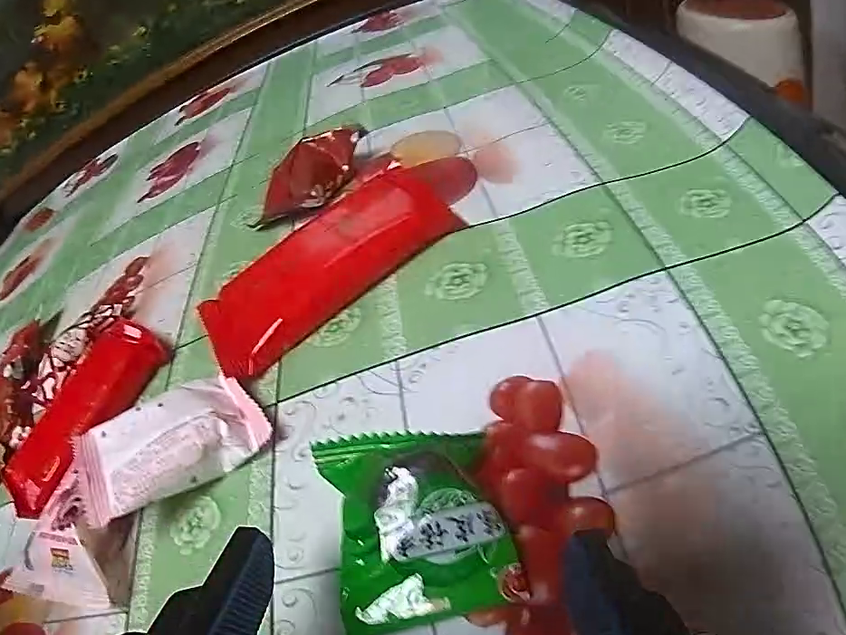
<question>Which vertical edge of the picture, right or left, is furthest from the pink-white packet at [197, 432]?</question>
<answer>right</answer>
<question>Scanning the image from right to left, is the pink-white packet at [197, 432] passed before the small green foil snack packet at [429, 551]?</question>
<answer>no</answer>
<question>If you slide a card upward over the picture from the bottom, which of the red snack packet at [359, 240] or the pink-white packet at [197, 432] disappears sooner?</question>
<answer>the pink-white packet</answer>
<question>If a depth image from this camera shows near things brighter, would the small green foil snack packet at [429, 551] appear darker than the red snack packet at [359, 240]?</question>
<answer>no</answer>
